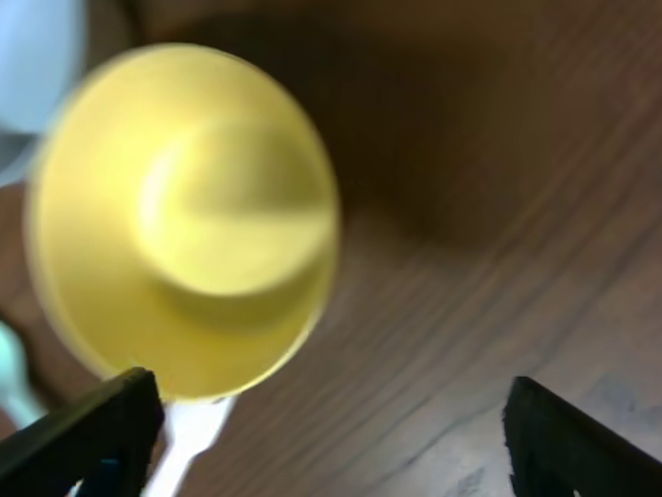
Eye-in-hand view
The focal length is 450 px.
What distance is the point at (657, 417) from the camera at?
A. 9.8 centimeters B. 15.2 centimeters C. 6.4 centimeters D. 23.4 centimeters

B.

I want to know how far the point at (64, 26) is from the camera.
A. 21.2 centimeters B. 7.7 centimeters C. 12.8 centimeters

A.

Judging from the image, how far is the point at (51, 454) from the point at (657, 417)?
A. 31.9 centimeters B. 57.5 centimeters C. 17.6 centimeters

C.

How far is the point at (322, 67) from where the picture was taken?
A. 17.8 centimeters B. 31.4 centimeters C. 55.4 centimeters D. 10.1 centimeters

A.

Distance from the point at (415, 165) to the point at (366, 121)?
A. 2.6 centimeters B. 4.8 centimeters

A.

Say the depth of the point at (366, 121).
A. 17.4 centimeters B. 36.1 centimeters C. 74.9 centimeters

A.

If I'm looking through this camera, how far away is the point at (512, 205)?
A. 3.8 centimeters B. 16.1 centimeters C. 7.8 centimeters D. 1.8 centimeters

B.

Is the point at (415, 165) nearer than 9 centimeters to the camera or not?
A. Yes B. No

B.

